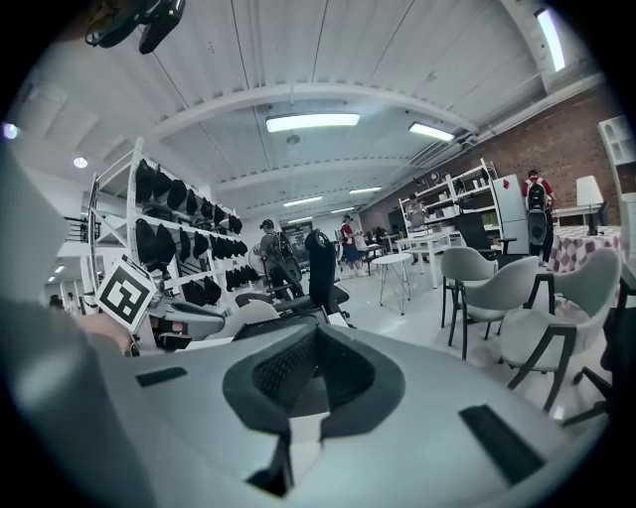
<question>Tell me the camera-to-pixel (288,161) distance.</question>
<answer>Roughly 2.76 m from the viewpoint.</answer>
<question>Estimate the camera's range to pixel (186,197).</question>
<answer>Roughly 0.97 m from the viewpoint.</answer>
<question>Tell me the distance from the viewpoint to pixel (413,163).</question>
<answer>3.34 m.</answer>
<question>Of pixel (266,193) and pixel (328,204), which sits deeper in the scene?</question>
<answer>My answer is pixel (328,204).</answer>
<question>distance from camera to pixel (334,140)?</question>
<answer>Around 2.39 m.</answer>
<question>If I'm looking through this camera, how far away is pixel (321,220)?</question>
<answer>The depth is 4.54 m.</answer>
